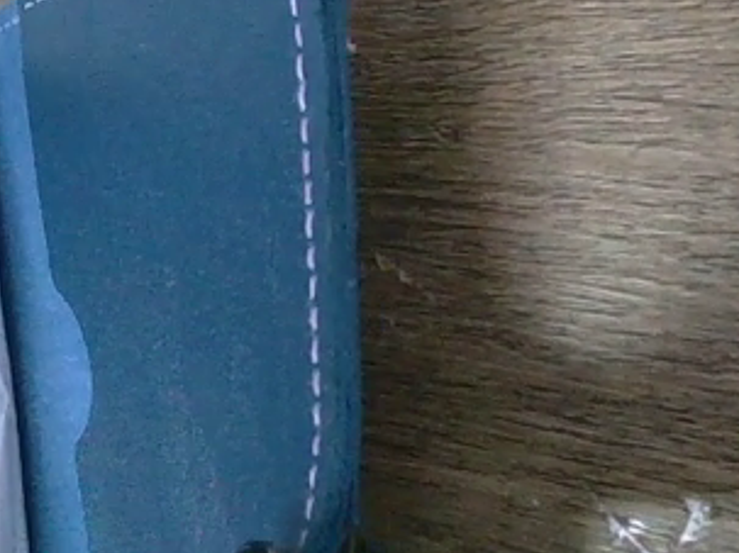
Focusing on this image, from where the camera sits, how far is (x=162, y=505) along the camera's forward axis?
0.367 ft

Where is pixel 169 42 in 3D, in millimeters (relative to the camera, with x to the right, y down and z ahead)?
(-22, -26, 102)

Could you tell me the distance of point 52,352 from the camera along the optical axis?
126 millimetres

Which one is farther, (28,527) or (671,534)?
(28,527)

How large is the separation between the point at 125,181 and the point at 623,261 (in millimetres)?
56

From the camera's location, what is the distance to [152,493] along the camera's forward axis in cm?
11.3

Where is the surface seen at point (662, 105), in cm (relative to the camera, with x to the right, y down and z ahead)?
(2.8, -1.6, 9.3)

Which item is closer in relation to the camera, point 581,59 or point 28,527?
point 581,59

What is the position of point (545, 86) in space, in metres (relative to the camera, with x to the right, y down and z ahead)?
(0.018, -0.020, 0.099)

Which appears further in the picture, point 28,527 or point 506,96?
point 28,527

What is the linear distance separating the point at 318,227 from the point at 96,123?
39mm

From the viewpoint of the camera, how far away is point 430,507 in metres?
0.11

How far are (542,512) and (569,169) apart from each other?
3.6 centimetres

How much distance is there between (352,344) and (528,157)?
28mm

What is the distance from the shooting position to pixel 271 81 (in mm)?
92

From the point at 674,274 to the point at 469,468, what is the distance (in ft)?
0.10

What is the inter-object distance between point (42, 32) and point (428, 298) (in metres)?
0.06

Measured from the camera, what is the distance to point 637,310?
0.10 metres

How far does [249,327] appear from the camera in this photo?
9.8 cm

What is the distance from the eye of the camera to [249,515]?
10.0cm

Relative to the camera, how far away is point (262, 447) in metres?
0.10
